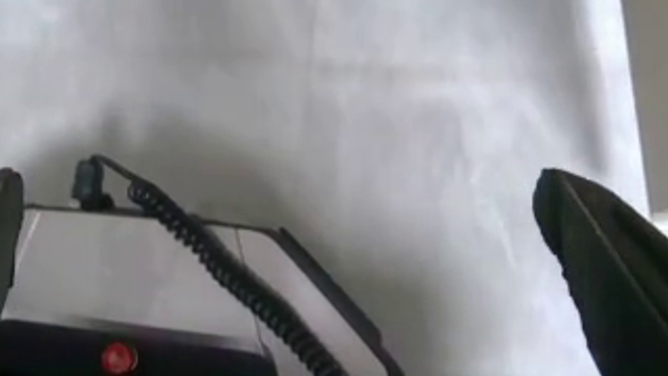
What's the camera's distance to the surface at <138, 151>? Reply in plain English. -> It's 80.8 centimeters away.
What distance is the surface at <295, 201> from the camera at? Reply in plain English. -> Looks like 78.5 centimeters.
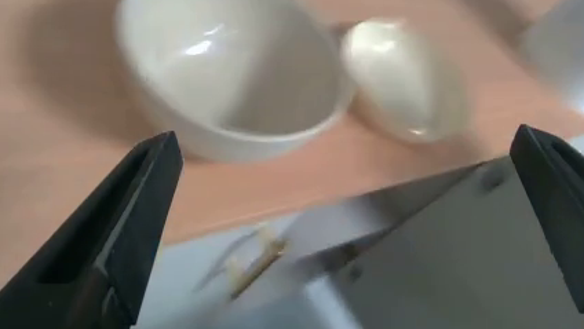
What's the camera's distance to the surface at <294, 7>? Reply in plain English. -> It's 30.2 centimeters away.
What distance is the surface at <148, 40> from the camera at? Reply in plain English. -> Looks like 27.4 centimeters.
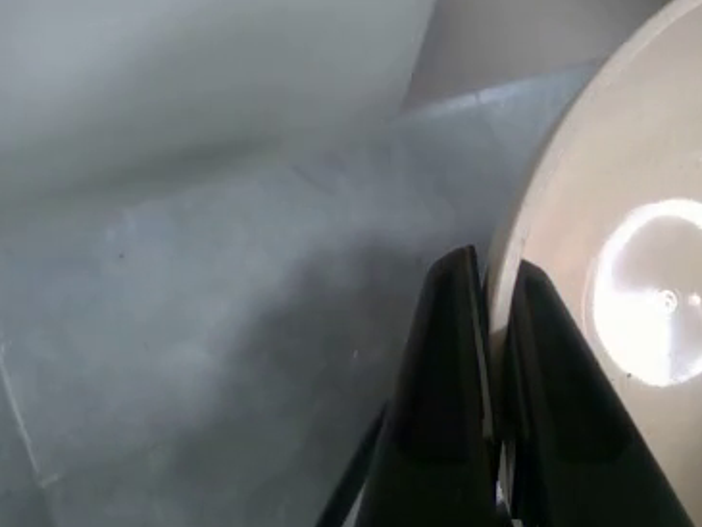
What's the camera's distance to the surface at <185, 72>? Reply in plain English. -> It's 31.1 centimeters away.
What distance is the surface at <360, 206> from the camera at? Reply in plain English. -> Looks like 68.3 centimeters.
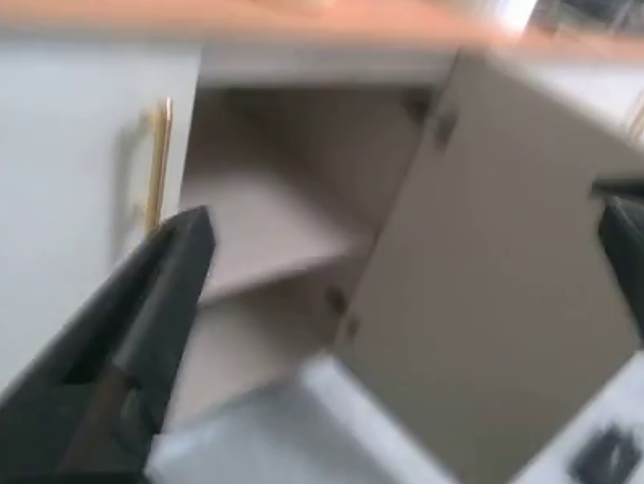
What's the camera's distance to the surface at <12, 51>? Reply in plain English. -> It's 31.0 centimeters away.
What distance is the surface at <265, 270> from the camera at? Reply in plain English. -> Looks like 72.1 centimeters.
